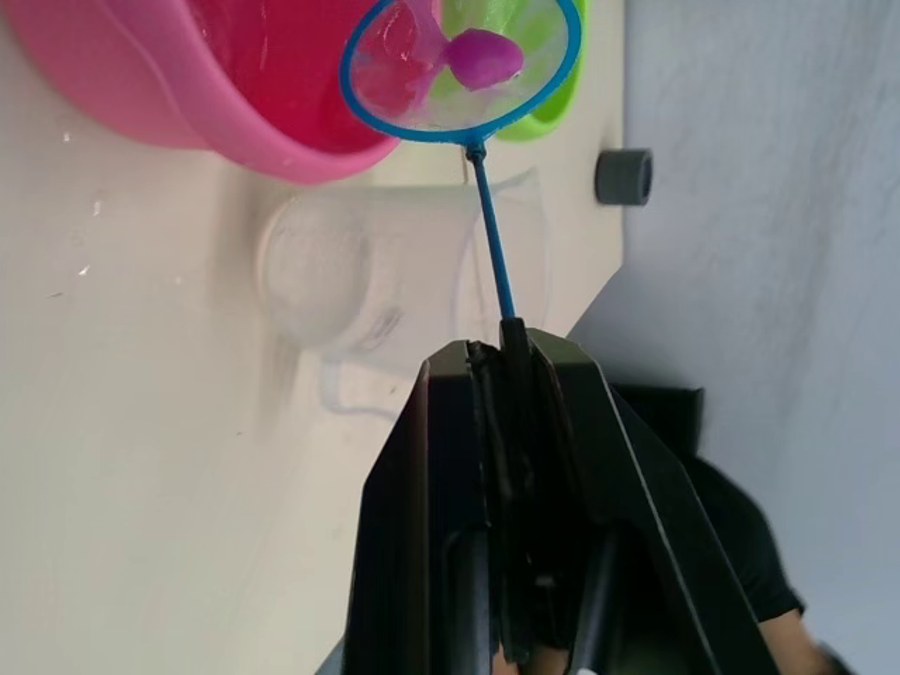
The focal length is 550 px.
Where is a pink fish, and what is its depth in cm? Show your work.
Location: (483, 56)
Opposite edges: (415, 44), (519, 48)
Apparent size = sqrt((519 - 415)^2 + (48 - 44)^2) = 104 px
Physical size ≈ 3.3 cm
Depth = focal length * physical size / apparent size = 550 * 3.3 / 104 = 17.5 cm
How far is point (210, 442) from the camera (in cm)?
24.2
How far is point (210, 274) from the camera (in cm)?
23.2
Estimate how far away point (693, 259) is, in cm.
81.7
